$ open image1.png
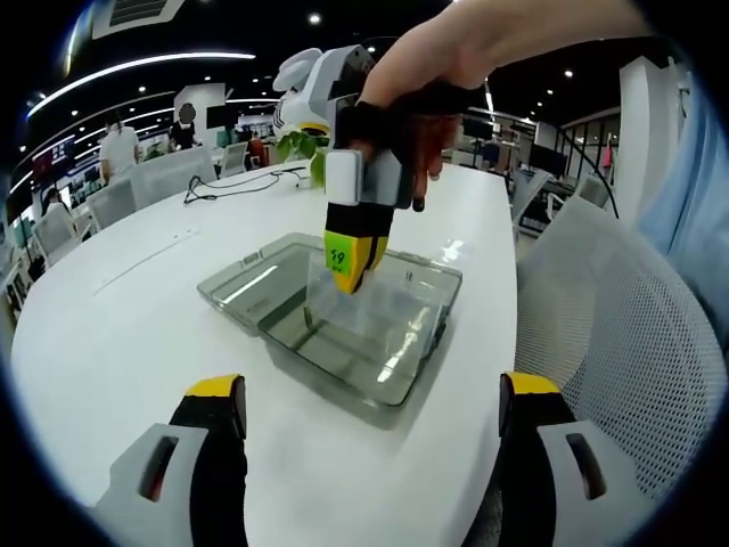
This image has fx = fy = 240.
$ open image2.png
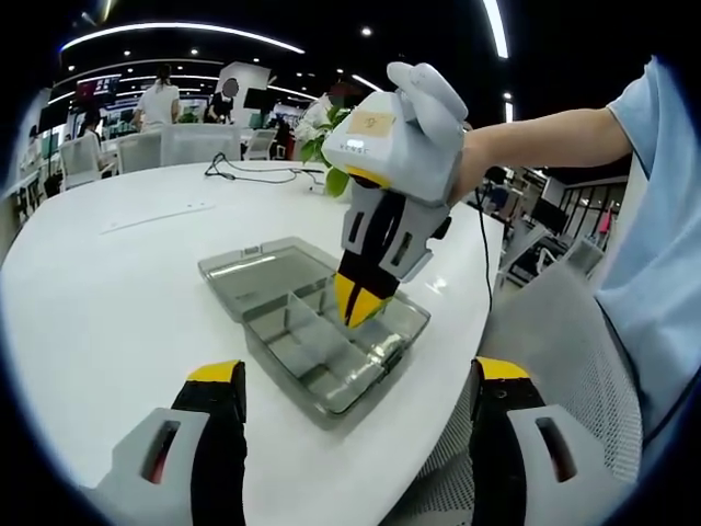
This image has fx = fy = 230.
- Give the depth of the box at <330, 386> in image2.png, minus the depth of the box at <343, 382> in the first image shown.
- 6.0 cm
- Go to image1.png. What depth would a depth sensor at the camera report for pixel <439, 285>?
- about 23.6 cm
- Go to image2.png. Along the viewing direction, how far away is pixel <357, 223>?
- about 18.5 cm
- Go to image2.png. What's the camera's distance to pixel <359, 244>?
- about 18.5 cm
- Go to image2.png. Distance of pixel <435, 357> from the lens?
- about 24.8 cm
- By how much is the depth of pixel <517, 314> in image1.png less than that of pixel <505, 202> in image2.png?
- 387.4 cm
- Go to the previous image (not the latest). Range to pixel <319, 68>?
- about 11.6 cm
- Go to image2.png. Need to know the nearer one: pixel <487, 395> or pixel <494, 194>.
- pixel <487, 395>
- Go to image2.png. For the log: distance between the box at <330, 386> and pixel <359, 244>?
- about 12.8 cm
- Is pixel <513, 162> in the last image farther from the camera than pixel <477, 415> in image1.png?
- yes
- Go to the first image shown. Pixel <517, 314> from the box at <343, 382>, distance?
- about 25.7 cm
